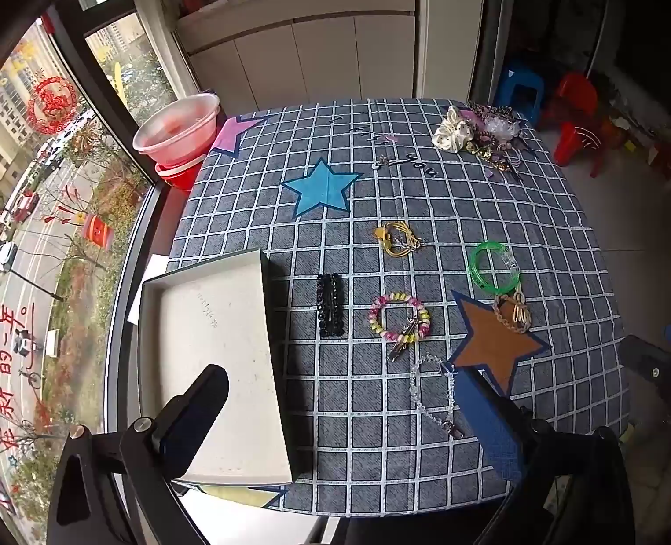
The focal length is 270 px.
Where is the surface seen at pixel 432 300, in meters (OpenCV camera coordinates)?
(0.123, 0.035, 0.327)

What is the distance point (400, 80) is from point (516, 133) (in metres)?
1.091

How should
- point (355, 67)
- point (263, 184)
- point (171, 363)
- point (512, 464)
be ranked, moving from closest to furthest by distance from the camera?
point (512, 464), point (171, 363), point (263, 184), point (355, 67)

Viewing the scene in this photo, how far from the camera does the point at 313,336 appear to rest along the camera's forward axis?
1.070ft

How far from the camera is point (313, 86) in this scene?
1237mm

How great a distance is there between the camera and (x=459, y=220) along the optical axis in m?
0.371

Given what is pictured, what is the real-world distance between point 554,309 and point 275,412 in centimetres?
40.4

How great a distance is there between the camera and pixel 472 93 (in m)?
1.103

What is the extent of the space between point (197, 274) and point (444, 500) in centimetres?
45.6

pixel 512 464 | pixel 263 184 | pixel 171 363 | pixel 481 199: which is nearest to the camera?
pixel 512 464

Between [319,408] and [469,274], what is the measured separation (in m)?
0.259

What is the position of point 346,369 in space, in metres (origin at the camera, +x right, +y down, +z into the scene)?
(0.012, 0.114, 0.304)

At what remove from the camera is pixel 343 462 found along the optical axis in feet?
0.835

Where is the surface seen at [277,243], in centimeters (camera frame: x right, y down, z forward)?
(-8.5, -4.2, 39.2)

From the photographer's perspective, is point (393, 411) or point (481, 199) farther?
point (481, 199)

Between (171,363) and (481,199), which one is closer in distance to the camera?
(171,363)

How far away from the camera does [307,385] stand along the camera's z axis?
0.301 m

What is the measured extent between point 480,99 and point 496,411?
1609 millimetres

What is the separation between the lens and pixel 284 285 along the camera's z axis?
14.21 inches

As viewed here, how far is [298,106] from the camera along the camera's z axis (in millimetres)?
567

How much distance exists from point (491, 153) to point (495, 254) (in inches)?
9.28

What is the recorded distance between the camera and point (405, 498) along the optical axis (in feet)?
0.736

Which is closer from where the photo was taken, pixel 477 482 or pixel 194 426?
pixel 194 426
